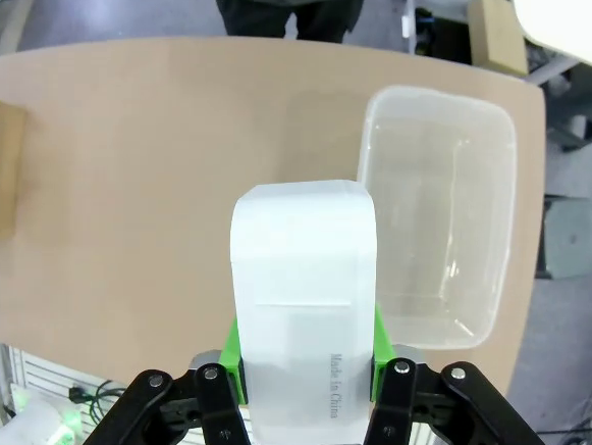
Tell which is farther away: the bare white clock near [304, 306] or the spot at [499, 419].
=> The bare white clock near [304, 306]
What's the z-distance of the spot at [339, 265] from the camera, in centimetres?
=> Approximately 10 centimetres
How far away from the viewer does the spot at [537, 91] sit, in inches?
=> Approximately 21 inches
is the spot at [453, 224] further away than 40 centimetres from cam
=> Yes
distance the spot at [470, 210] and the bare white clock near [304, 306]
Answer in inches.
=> Approximately 20 inches
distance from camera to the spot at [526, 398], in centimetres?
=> Approximately 143 centimetres
